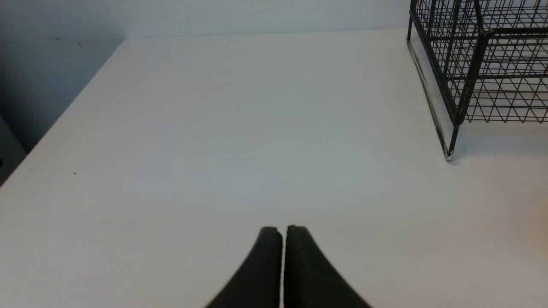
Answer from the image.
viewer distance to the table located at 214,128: 40.1 centimeters
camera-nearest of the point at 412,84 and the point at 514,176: The point at 514,176
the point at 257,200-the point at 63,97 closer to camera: The point at 257,200
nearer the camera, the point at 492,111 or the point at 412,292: The point at 412,292
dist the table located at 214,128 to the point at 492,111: 28.3 centimeters
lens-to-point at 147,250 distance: 29.0 centimeters
